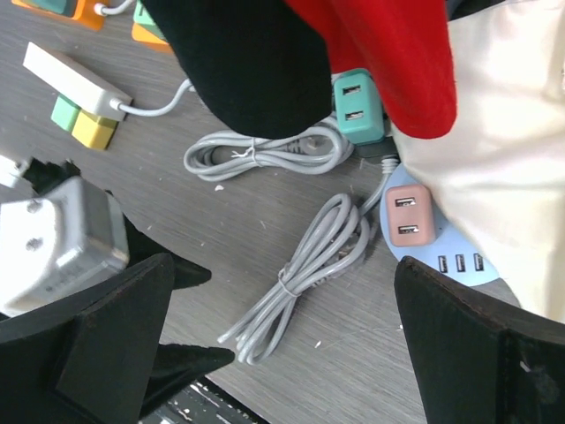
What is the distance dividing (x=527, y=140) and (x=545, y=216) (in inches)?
2.02

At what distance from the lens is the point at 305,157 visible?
0.331 meters

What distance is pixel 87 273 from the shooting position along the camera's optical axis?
0.513 ft

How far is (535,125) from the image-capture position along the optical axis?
25.0 centimetres

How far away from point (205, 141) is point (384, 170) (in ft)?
0.591

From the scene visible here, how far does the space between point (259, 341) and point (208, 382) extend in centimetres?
9.3

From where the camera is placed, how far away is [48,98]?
0.535 meters

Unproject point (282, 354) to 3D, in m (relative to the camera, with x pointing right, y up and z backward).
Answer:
(0.000, -0.136, -0.361)

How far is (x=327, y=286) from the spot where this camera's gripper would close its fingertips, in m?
0.205

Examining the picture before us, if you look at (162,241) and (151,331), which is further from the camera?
(162,241)

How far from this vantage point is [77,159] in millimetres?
505

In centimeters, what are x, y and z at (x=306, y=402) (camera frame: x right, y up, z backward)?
(2.2, -17.6, -34.9)

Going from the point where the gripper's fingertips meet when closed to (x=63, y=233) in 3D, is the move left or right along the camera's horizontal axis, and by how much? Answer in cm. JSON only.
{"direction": "left", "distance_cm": 8.5}

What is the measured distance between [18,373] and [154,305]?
0.064 m

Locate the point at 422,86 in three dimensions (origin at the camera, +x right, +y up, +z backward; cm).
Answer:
(6.1, 5.4, -16.4)

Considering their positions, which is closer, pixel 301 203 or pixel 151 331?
pixel 151 331

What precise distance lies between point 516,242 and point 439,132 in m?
0.113

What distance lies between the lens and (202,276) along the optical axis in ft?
1.043

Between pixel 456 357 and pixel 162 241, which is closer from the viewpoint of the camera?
pixel 456 357

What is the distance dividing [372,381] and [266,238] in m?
0.159

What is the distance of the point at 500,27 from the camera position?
0.244m

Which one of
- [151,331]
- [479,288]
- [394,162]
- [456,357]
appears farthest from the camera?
[394,162]

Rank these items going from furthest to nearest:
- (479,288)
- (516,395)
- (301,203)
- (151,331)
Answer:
(301,203)
(479,288)
(151,331)
(516,395)

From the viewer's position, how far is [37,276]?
0.481ft

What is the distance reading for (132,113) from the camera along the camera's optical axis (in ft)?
1.517

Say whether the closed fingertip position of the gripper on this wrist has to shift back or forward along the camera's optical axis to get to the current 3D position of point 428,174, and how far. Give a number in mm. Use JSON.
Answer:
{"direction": "forward", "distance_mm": 112}

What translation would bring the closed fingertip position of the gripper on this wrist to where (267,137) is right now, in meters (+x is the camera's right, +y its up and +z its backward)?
(-0.005, 0.050, -0.005)
